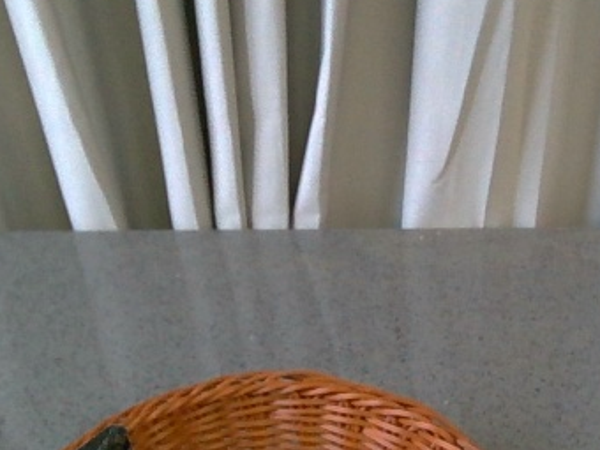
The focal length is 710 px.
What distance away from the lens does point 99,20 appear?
628 millimetres

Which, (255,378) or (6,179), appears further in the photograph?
(6,179)

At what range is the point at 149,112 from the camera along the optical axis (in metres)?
0.66

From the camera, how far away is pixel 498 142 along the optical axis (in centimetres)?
58.2

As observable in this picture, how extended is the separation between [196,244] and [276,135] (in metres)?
0.12

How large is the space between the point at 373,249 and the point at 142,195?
0.778 ft

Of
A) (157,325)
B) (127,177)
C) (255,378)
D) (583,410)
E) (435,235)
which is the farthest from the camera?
(127,177)

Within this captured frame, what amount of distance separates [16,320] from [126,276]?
0.09m

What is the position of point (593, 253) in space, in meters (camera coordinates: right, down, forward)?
(0.254, 0.024, 0.588)

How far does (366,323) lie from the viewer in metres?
0.52

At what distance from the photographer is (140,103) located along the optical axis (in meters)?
0.66

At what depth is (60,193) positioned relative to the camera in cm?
71.4

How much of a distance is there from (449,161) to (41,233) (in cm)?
38.5

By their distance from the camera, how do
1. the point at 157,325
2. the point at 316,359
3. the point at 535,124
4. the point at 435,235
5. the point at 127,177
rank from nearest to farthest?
the point at 316,359 < the point at 157,325 < the point at 535,124 < the point at 435,235 < the point at 127,177

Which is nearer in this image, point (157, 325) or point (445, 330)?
point (445, 330)

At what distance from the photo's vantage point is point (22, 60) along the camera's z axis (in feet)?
2.15

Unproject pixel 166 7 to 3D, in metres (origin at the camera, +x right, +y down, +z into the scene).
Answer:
(-0.103, -0.169, 0.580)

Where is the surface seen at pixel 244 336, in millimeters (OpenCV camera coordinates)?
(-40, 82, 518)

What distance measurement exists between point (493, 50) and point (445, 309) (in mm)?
201

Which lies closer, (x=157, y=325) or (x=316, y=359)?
(x=316, y=359)

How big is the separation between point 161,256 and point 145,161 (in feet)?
0.34

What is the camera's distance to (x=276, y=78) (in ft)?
1.96

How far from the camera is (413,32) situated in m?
0.58
